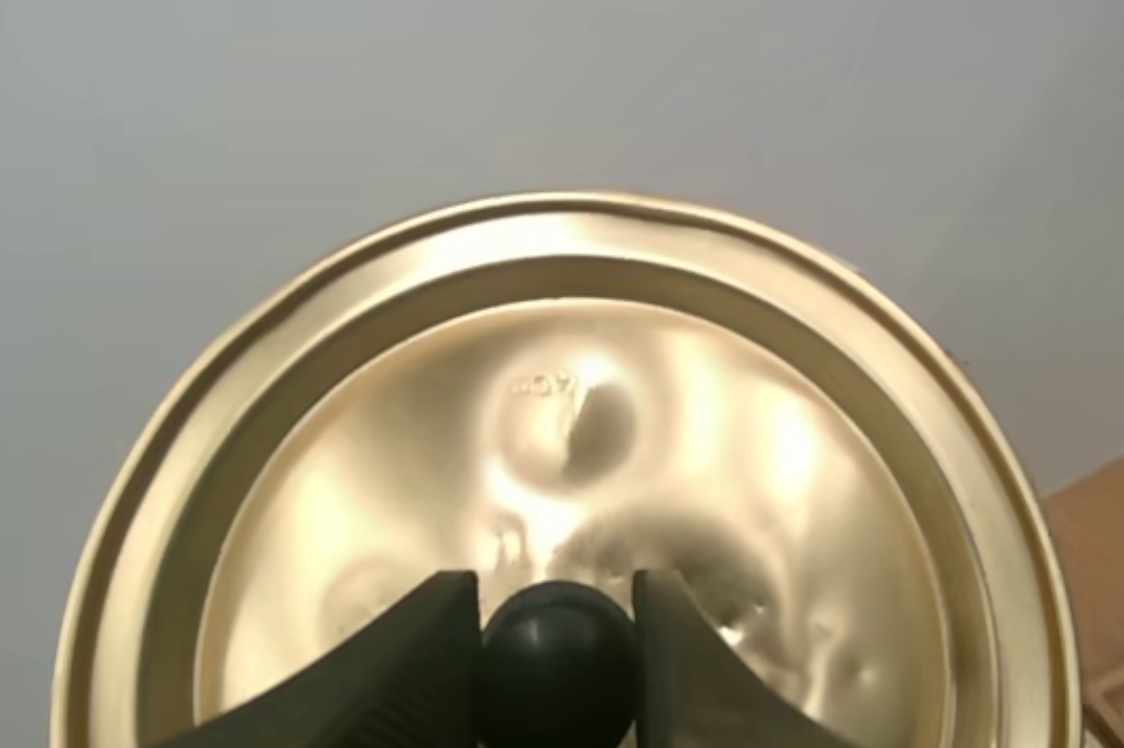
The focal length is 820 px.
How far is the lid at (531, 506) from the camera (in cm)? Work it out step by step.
Real size ≈ 16.0 cm
Edges: (129, 460), (1058, 567)
Apparent size = √((1058 - 129)² + (567 - 460)²) = 935 px
Depth = focal length × real size / apparent size = 820 × 16.0 / 935 = 14.0 cm
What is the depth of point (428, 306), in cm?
15.4
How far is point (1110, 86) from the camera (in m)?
0.429
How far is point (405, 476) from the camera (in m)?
0.151
